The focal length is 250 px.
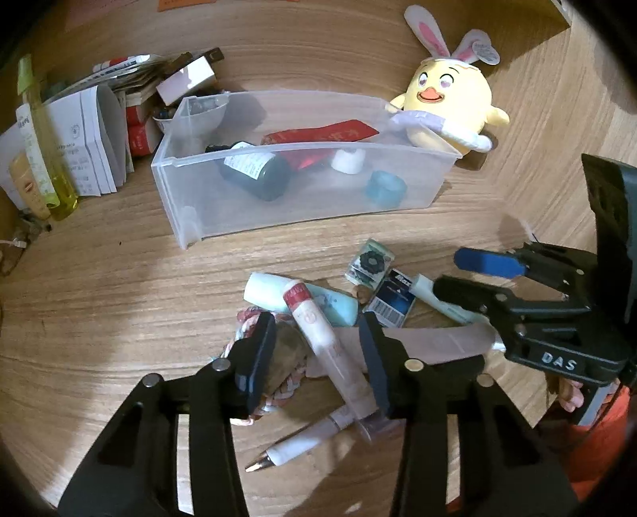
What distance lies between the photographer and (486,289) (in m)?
0.12

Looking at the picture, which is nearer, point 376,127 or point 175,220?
point 175,220

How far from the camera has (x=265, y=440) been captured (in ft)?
0.33

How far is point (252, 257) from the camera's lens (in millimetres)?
177

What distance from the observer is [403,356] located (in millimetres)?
80

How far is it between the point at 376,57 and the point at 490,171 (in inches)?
10.85

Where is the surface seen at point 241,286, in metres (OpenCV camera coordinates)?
(-0.053, 0.019, 0.160)

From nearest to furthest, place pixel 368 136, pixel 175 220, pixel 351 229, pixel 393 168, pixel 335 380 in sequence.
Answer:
pixel 335 380 < pixel 175 220 < pixel 393 168 < pixel 351 229 < pixel 368 136

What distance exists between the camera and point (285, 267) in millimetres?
175

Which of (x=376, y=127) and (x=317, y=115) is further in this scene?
(x=376, y=127)

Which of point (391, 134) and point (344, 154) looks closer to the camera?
point (344, 154)

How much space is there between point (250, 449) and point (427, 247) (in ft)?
0.69

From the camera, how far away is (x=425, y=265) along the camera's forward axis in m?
0.20

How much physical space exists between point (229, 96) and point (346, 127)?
0.465 feet

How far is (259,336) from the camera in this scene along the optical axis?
0.09 m

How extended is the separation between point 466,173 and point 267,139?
0.32 m

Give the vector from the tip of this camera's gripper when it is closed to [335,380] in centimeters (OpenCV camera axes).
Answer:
(0.9, 2.6, -2.1)

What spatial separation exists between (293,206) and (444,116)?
0.864ft

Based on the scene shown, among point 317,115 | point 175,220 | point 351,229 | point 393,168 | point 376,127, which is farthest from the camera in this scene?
point 376,127

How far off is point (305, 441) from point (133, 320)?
0.13 metres

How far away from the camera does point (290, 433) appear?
0.11 m

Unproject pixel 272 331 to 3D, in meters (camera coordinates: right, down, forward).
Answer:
(-0.020, 0.032, 0.103)

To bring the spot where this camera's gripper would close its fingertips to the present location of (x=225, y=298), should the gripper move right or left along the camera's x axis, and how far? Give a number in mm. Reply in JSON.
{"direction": "left", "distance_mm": 61}

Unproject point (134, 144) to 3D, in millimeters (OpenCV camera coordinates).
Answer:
(-227, -140, 214)

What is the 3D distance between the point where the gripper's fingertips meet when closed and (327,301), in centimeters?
2.0

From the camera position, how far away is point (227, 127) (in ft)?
0.81

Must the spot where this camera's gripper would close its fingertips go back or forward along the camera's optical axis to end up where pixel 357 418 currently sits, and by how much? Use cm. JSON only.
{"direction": "back", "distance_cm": 3.3}
